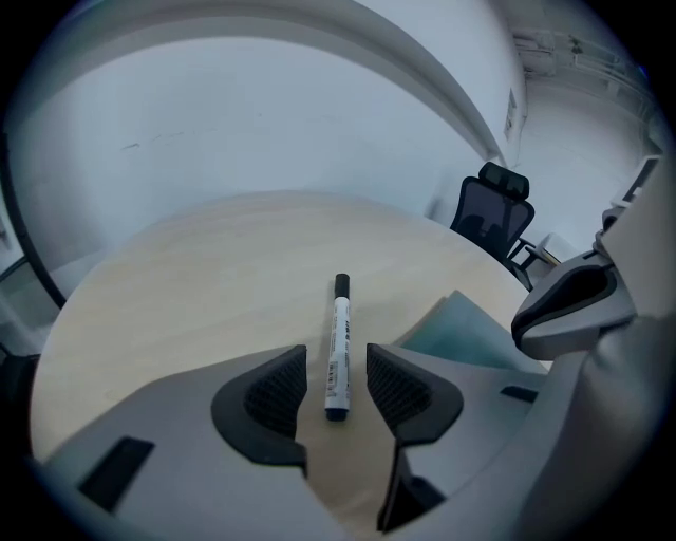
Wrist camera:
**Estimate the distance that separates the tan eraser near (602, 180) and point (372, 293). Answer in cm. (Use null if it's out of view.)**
null

**I need to know if the black cap near (341, 286) is closer than 40 centimetres to the camera. Return a boolean. (Use null if it's out of view.)**
True

